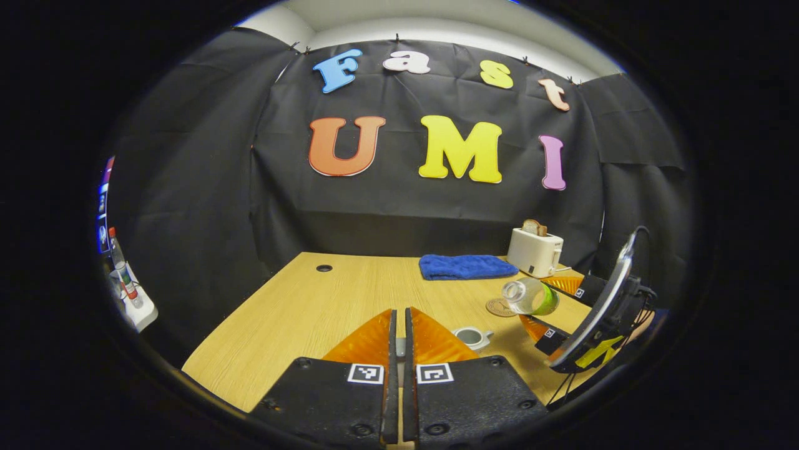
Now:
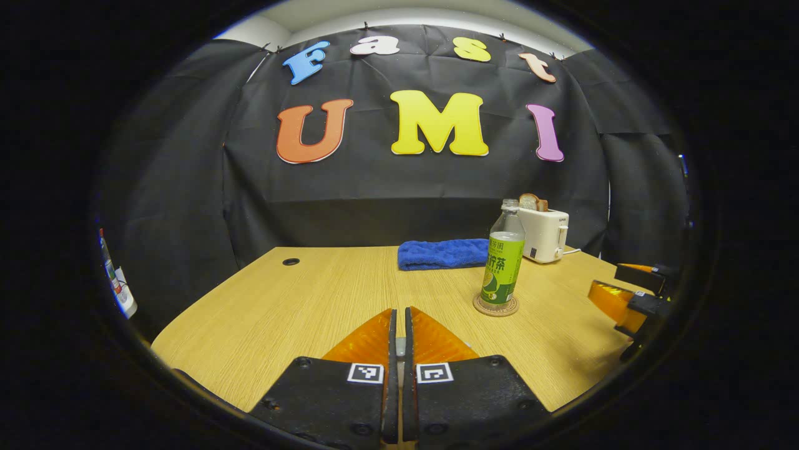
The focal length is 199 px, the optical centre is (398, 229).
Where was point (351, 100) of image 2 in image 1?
[384, 119]
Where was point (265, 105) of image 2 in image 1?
[296, 111]
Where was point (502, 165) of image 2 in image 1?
[512, 193]
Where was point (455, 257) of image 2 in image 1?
[469, 270]
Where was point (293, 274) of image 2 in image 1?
[331, 281]
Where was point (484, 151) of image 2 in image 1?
[498, 179]
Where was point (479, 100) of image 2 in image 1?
[499, 130]
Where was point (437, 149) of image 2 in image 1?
[458, 174]
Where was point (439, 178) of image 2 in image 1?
[457, 201]
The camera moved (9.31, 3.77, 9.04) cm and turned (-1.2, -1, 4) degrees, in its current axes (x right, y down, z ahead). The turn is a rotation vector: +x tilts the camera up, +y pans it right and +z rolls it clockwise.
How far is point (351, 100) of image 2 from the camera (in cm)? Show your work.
Same point in image 1: (384, 119)
Lens distortion: too large to triangulate
Depth ≈ 58.0 cm
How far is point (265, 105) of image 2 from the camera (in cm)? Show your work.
Same point in image 1: (296, 111)
Lens distortion: too large to triangulate
Depth ≈ 53.8 cm
